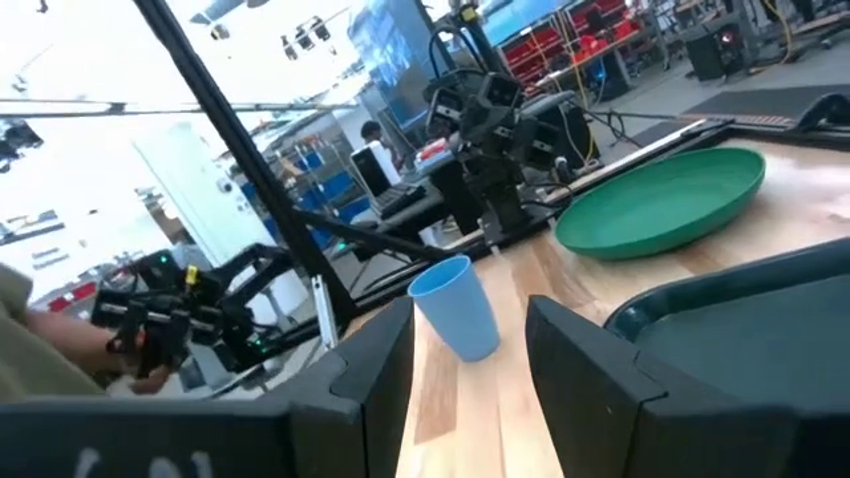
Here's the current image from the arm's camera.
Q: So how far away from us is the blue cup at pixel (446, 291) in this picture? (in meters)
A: approximately 0.46 m
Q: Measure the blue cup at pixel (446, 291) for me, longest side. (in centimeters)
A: approximately 12 cm
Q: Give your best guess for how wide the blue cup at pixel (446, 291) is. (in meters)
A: approximately 0.07 m
